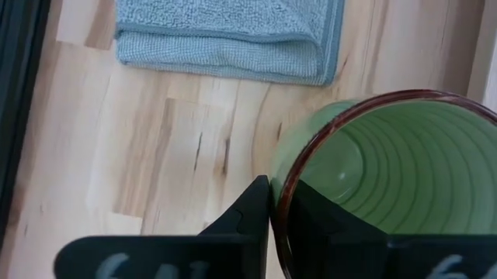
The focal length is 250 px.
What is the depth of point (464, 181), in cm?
10.9
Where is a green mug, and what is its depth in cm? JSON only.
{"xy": [392, 152], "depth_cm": 13.6}
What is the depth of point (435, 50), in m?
0.191
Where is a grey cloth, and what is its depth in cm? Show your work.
Pixel: (261, 39)
Endpoints: (116, 42), (338, 42)
Span in pixels = 338 - 116 = 222 px
Actual span ≈ 15.3 cm
Distance from the camera = focal length * actual span / span in pixels = 250 * 15.3 / 222 = 17.2 cm
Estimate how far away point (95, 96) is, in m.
0.184
